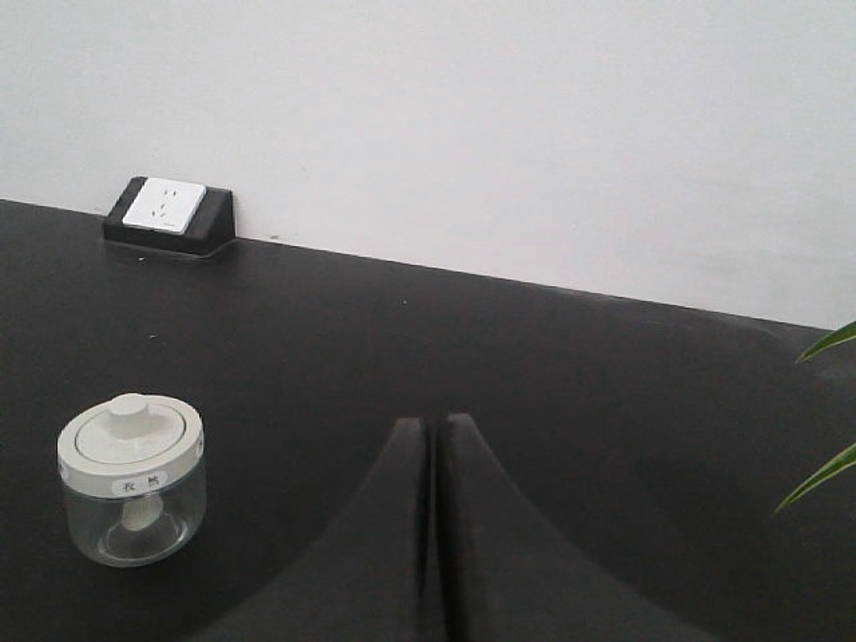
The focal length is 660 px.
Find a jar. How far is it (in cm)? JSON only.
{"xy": [133, 478], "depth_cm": 37.8}
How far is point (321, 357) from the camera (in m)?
0.666
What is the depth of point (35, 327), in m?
0.671
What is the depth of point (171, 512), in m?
0.403
